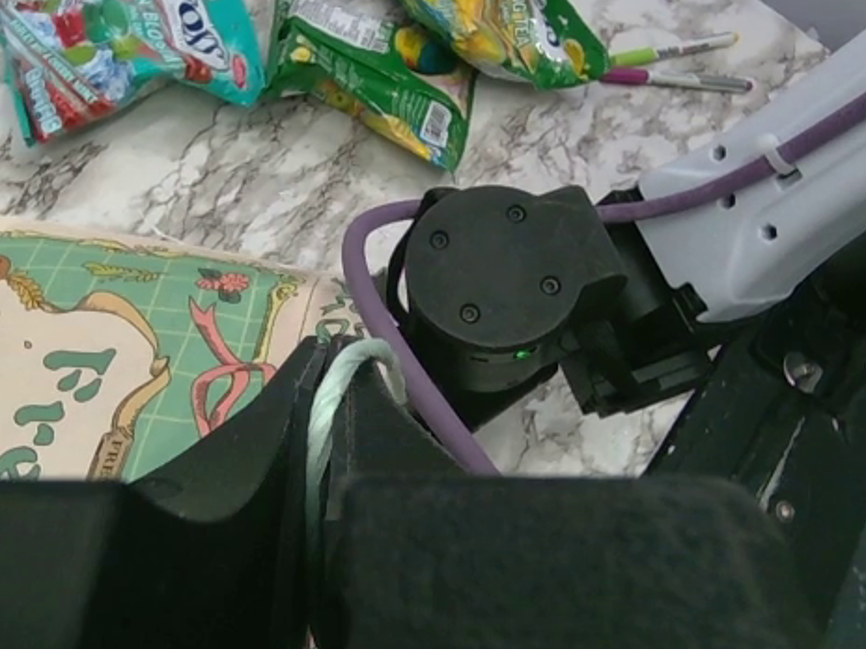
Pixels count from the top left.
### To pass between the teal-and-red mint candy packet at (90, 47) and the green snack packet at (368, 66) without going around either, which side of the teal-and-red mint candy packet at (90, 47) should the fingers skim past, left or right?
right

### Which way should the camera pan to push the teal-and-red mint candy packet at (90, 47) further from the centre of the view, left or right?
right

